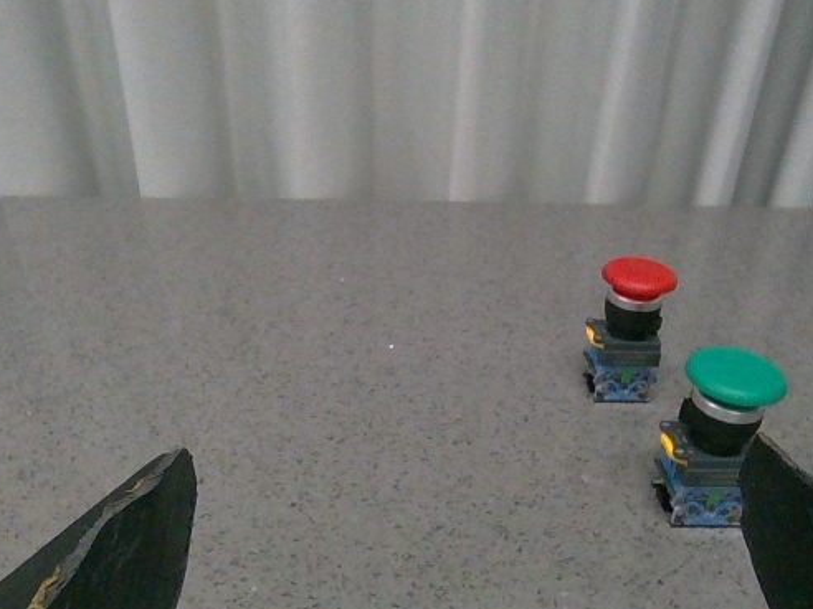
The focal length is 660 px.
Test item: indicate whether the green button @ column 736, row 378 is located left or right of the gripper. Right.
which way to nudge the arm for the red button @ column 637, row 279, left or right Right.
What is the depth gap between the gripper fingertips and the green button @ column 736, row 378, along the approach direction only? Approx. 0.144 metres.
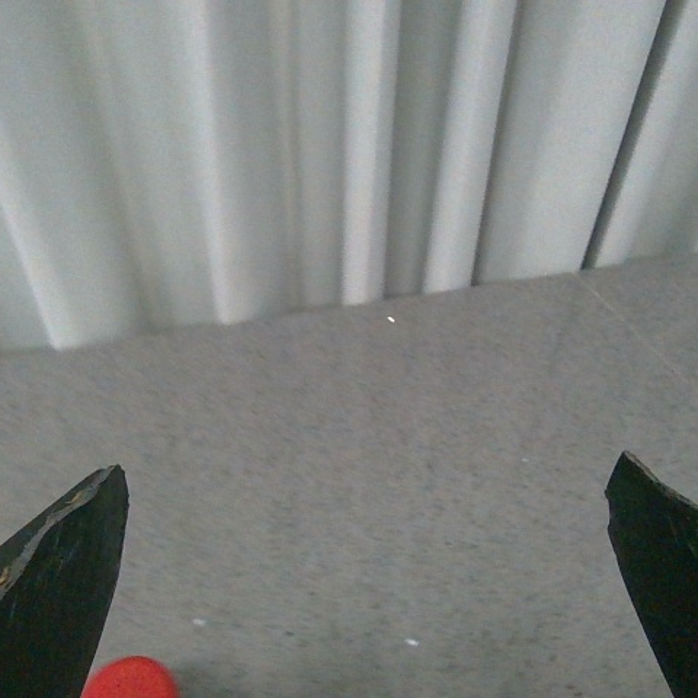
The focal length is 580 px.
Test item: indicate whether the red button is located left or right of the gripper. Left.
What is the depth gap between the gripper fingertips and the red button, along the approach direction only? Approx. 0.051 metres.
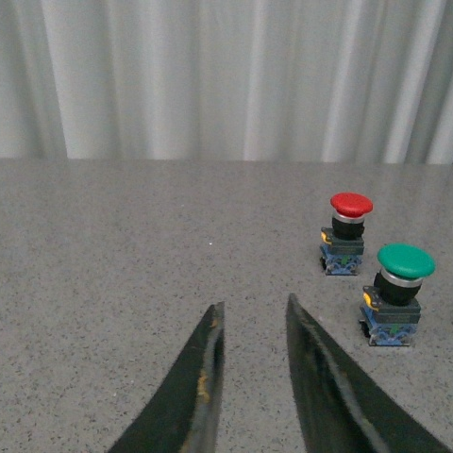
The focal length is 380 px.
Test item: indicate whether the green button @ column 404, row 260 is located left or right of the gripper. Right.
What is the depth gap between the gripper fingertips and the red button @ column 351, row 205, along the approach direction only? Approx. 0.234 metres.
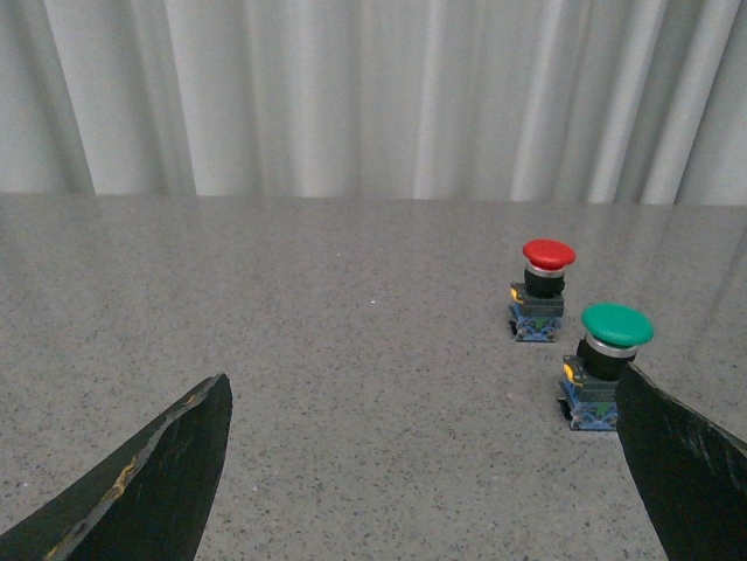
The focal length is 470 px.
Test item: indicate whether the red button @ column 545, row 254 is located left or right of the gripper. Right.
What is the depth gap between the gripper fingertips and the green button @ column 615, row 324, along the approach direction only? Approx. 0.144 metres.
